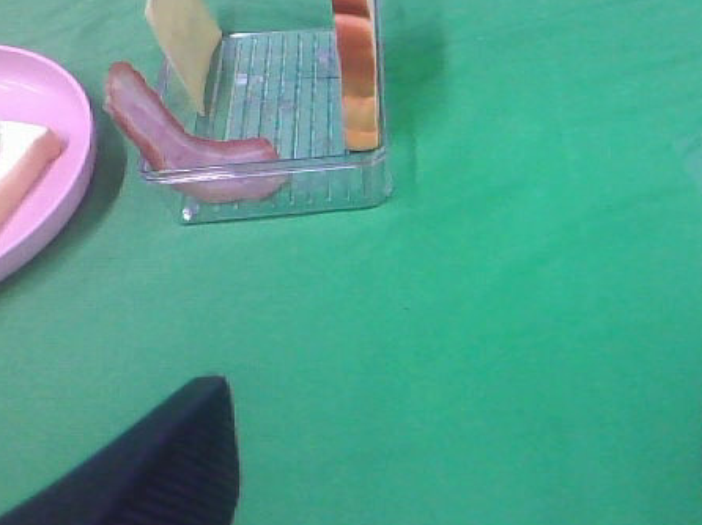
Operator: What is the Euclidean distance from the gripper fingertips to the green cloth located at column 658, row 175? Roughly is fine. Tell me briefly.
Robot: approx 37 centimeters
